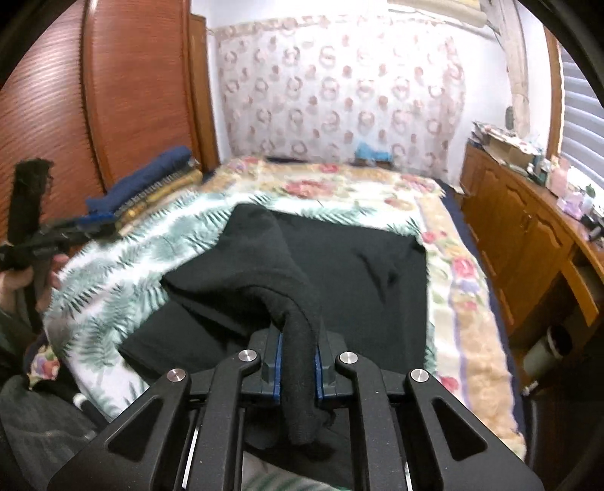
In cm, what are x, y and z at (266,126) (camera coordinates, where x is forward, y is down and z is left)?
(198.1, -117.3, 28.4)

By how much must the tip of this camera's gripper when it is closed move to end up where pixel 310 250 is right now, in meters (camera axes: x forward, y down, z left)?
(0.182, -0.036, -0.018)

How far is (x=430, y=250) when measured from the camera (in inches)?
28.25

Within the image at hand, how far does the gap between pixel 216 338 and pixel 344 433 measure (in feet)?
0.44

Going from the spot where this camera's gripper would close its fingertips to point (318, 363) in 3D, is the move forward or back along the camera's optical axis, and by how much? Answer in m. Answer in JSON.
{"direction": "back", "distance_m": 0.051}

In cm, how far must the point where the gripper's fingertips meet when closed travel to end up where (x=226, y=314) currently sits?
10.2

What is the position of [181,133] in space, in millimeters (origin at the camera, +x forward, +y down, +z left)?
(1135, -691, 684)

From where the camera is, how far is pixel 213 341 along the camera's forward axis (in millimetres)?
189

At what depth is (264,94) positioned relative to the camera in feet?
5.86

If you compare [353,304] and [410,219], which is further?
[410,219]

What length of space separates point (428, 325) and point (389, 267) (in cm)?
8.7

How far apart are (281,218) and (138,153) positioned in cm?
100.3

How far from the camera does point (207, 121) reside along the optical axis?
1.90 meters

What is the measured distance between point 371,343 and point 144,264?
1.164 ft

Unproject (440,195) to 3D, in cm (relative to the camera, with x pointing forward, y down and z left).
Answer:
(110.3, -31.0, -81.3)

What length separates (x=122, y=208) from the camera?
0.39 metres

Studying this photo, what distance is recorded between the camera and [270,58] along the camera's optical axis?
1548 millimetres

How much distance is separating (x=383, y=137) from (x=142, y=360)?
6.953 feet

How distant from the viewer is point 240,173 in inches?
53.42

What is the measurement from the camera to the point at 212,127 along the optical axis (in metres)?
2.01

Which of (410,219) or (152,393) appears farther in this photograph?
(410,219)

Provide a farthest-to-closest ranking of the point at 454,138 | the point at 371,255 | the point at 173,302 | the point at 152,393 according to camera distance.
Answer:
1. the point at 454,138
2. the point at 371,255
3. the point at 173,302
4. the point at 152,393

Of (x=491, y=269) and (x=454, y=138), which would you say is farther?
(x=454, y=138)

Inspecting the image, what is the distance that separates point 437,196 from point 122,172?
1.61 meters

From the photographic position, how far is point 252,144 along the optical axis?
2.13 meters

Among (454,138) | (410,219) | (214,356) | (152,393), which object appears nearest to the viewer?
(152,393)

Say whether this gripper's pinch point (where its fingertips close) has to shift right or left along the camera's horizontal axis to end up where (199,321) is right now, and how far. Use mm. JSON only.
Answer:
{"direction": "left", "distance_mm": 95}
